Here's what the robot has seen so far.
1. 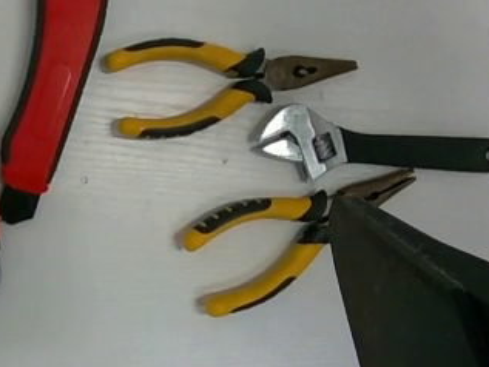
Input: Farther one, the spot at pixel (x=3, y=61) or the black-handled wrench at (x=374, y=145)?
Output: the black-handled wrench at (x=374, y=145)
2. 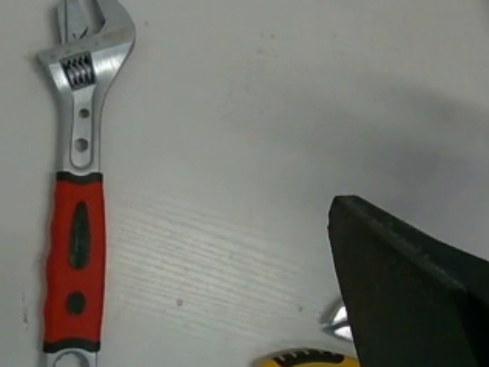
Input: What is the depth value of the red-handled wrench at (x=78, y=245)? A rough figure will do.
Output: 35 cm
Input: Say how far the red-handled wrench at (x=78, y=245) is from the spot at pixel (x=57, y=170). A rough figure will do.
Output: 5 cm
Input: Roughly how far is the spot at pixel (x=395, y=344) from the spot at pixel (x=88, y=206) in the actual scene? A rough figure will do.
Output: 28 cm
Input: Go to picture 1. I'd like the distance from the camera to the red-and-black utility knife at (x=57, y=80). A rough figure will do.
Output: 31 cm
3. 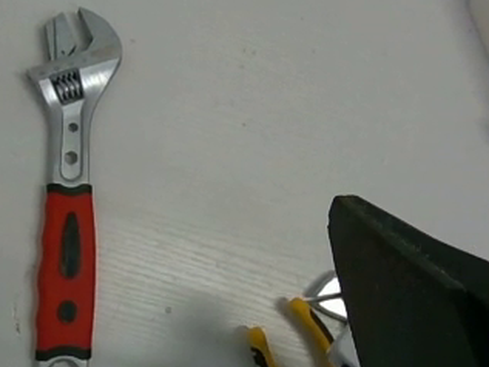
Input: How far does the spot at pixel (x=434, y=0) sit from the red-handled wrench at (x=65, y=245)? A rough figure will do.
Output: 38 cm
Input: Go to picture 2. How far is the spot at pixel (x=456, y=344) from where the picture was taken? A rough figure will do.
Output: 9 cm
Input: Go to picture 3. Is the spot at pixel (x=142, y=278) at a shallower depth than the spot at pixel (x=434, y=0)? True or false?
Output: true
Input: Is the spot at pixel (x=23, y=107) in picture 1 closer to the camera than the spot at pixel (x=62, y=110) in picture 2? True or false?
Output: true
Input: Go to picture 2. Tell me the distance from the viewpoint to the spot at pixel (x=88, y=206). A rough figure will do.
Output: 36 cm
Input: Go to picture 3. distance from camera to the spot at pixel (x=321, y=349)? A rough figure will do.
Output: 44 cm
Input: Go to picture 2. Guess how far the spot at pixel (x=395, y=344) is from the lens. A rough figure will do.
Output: 11 cm
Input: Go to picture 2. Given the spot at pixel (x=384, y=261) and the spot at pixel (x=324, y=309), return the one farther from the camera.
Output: the spot at pixel (x=324, y=309)
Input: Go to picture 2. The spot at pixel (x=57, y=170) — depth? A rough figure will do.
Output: 36 cm
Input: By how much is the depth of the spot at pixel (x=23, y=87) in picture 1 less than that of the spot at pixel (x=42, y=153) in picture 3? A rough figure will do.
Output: 7 cm
